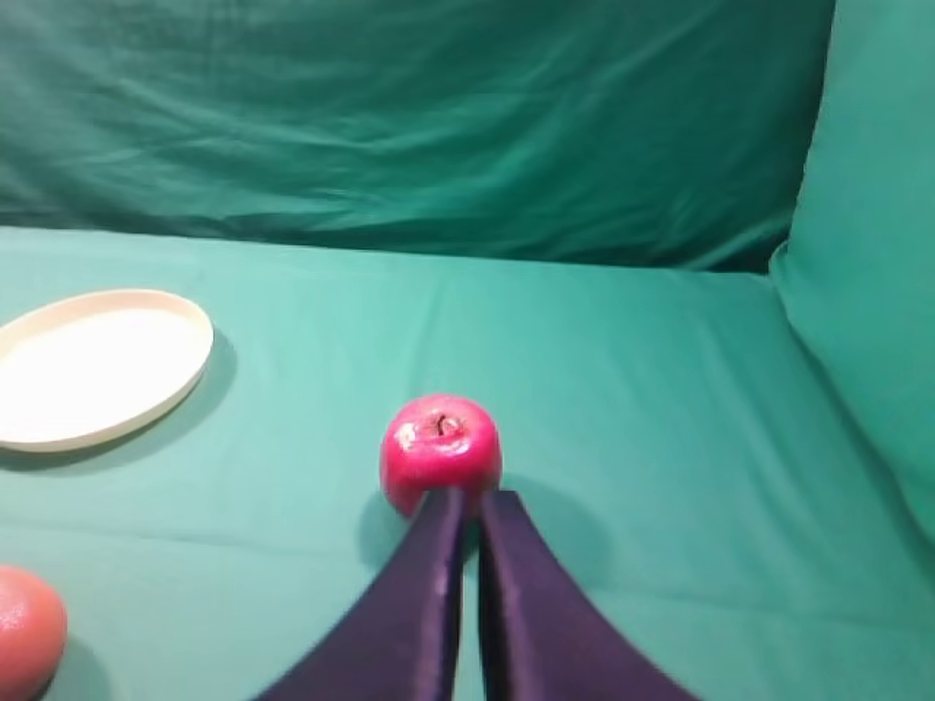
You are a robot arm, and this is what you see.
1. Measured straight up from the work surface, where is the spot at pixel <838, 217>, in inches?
3.7
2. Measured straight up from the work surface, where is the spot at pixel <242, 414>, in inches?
0.0
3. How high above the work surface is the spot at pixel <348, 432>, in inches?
0.0
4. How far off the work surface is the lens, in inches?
13.8
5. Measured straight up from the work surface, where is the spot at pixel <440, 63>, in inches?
6.6
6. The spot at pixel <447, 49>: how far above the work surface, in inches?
7.1
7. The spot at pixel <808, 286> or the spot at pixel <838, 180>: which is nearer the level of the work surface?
spot at pixel <808, 286>
